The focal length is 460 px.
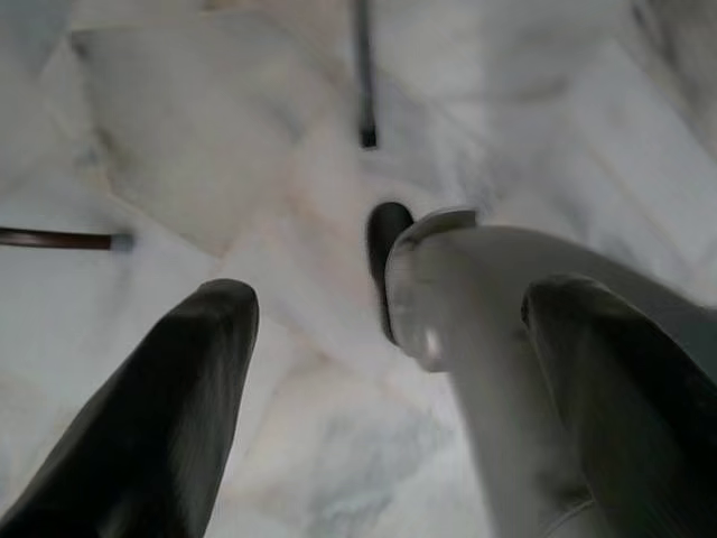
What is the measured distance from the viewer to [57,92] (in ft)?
1.896

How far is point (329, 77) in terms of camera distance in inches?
22.87

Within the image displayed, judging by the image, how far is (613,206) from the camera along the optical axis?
2.014ft

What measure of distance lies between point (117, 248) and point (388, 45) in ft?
1.439

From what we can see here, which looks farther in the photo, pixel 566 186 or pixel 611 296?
pixel 566 186

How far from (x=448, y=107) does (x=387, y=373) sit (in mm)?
363

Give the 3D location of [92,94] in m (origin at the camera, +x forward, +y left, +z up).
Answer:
(0.579, 0.345, 0.223)

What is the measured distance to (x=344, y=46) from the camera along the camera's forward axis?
1.891ft

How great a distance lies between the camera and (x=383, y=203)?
1.976 feet

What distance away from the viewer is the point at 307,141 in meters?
0.591

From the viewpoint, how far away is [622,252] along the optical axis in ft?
2.041

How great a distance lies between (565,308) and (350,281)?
0.530 metres

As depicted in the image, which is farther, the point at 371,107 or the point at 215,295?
the point at 371,107

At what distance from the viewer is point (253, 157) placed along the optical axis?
1.941 feet

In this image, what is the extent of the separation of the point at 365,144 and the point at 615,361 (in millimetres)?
544

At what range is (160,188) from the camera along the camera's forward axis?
1.947ft

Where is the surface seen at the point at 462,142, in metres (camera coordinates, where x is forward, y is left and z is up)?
(0.598, -0.130, 0.165)

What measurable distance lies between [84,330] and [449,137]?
1.802 ft

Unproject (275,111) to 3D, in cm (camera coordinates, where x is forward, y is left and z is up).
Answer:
(58.5, 11.3, 20.2)

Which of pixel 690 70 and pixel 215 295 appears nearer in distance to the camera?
pixel 215 295

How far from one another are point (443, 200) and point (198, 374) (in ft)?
1.855
